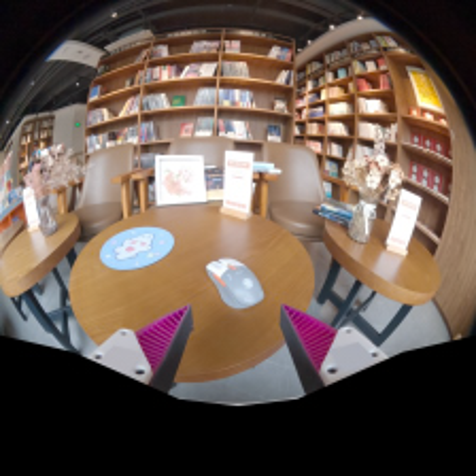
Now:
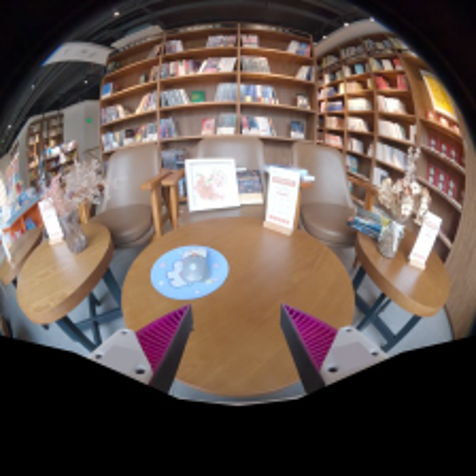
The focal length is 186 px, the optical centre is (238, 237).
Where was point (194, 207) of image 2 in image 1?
[161, 201]
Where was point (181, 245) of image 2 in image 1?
[135, 227]
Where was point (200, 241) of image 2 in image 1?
[155, 223]
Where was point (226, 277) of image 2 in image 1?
[169, 252]
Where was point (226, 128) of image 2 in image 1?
[203, 132]
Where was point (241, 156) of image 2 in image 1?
[211, 154]
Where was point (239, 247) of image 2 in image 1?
[190, 228]
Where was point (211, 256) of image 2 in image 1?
[160, 234]
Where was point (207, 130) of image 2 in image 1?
[185, 134]
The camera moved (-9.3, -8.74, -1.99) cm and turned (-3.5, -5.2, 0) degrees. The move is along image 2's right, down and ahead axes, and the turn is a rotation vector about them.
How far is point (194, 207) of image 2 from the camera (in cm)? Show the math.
Match in image 1: (161, 201)
Lens distortion: too large to triangulate
Depth by eye ~ 96.5 cm
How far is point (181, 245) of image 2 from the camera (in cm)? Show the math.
Match in image 1: (135, 227)
Lens distortion: too large to triangulate
Depth by eye ~ 55.1 cm
